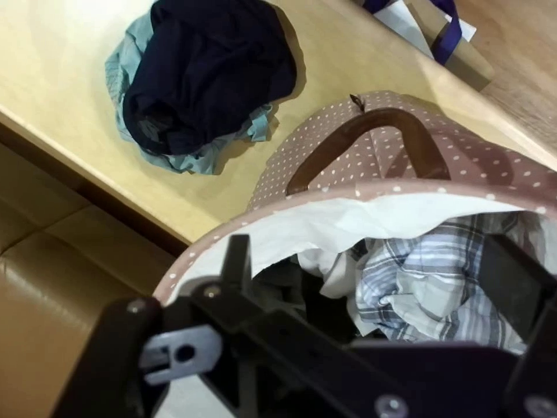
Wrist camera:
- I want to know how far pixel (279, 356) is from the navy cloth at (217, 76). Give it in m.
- Just about 0.53 m.
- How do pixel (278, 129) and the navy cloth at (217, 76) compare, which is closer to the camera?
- The navy cloth at (217, 76), I think.
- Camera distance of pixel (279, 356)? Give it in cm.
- It's roughly 8 cm from the lens.
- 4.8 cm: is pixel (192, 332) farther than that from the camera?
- Yes.
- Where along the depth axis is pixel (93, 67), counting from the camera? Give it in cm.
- Estimated at 74 cm.
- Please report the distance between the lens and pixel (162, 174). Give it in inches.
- About 31 in.
